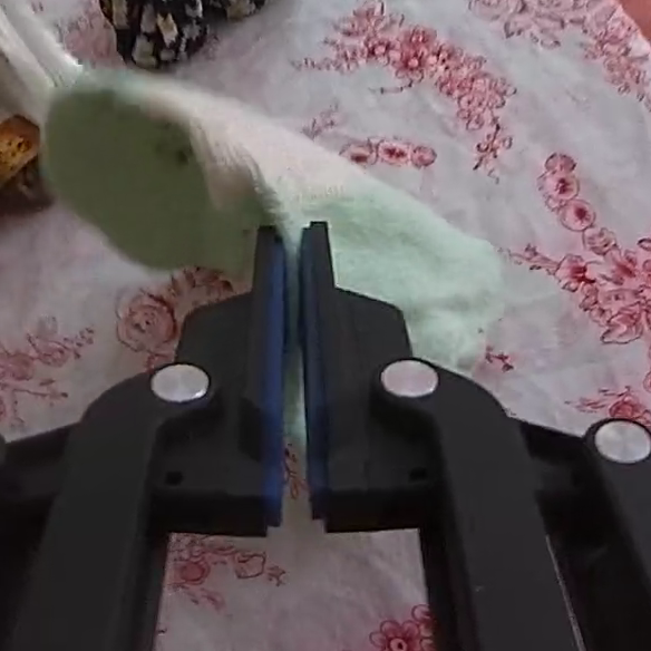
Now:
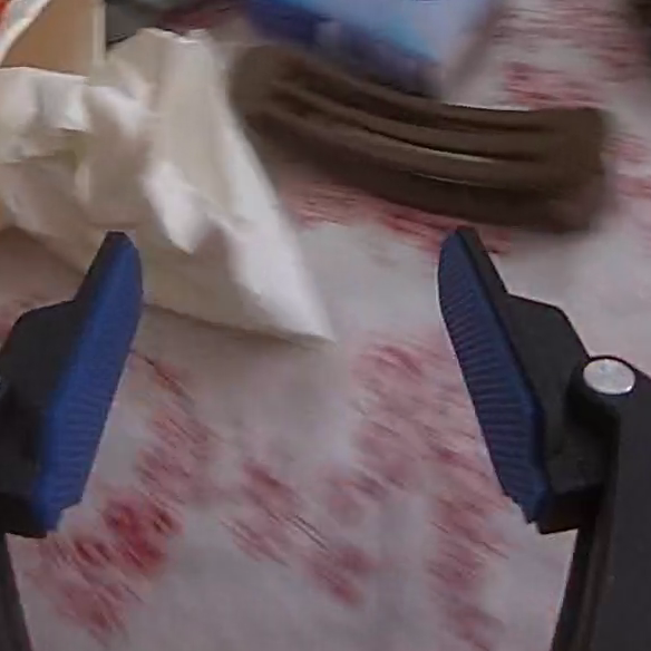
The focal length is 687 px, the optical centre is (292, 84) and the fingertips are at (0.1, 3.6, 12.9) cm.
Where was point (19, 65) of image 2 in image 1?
out of view
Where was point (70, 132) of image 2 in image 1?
out of view
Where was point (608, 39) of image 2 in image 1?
[98, 48]
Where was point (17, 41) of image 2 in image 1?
out of view
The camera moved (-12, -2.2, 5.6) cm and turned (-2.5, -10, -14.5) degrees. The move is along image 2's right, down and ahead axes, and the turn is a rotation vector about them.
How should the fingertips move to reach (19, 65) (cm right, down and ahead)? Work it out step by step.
Same point in image 1: out of view, so can't triangulate
Estimated depth ≈ 19.3 cm
Right of the camera ≈ -8.1 cm
Down from the camera ≈ -0.6 cm
From the fingertips = (right, down, depth) − fingertips = (-8.1, -0.6, 19.3) − (0.1, 3.6, 12.9) = (-8.2, -4.2, 6.4) cm
If I closed now, would that point be between the fingertips? no
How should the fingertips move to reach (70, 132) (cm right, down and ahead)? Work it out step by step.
Same point in image 1: out of view, so can't triangulate
Estimated depth ≈ 16.0 cm
Right of the camera ≈ -5.4 cm
Down from the camera ≈ 1.2 cm
From the fingertips = (right, down, depth) − fingertips = (-5.4, 1.2, 16.0) − (0.1, 3.6, 12.9) = (-5.5, -2.4, 3.1) cm
If I closed now, would that point be between the fingertips? no
